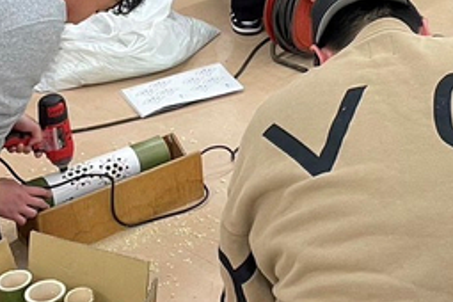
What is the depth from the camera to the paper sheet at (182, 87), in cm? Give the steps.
Opposite edges: (128, 104), (233, 75)
Real size across the line of sight ~ 30.7 cm
Apparent size = sqrt((233 - 128)**2 + (104 - 75)**2) = 109 px
Focal length ~ 1090 px
Depth = focal length * real size / apparent size = 1090 * 30.7 / 109 = 307.0 cm
